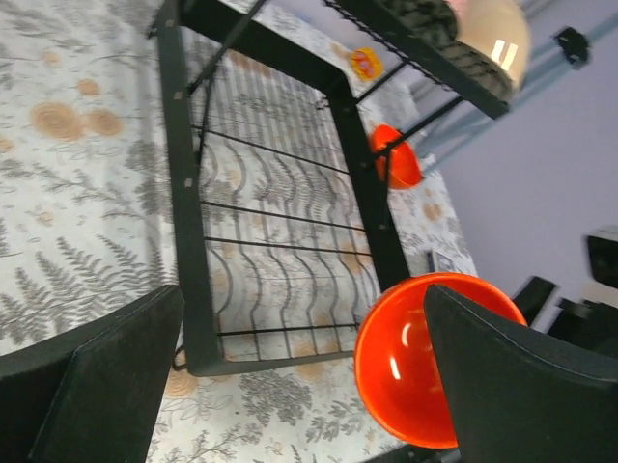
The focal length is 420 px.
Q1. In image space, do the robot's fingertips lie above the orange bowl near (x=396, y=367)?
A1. yes

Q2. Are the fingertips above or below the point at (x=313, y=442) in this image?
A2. above

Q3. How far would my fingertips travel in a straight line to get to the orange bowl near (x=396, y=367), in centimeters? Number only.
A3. 14.9

